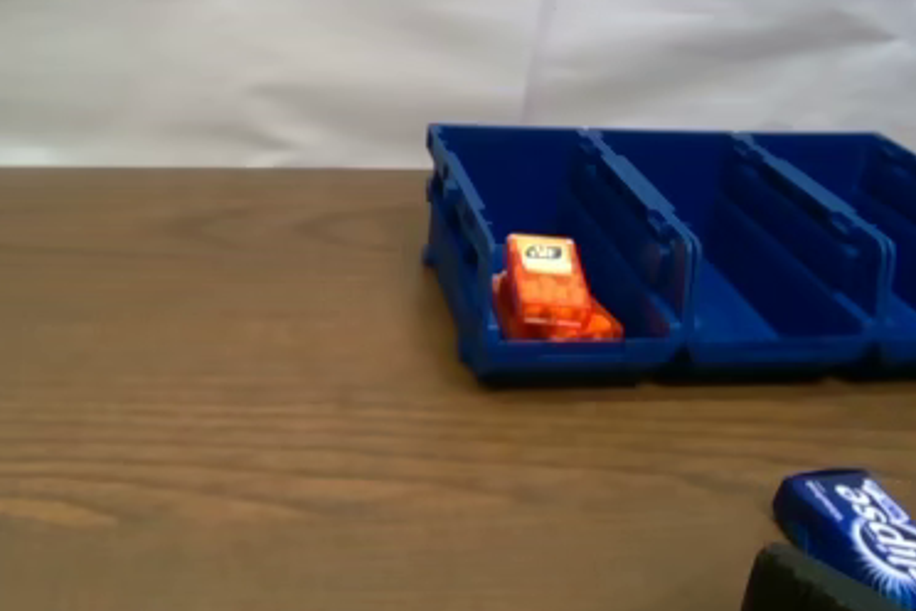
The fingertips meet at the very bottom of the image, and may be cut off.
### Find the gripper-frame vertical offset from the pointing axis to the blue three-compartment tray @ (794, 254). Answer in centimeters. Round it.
Down 10 cm

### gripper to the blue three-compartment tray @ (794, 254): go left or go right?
Right

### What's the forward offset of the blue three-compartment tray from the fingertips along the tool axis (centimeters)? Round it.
Approx. 35 cm

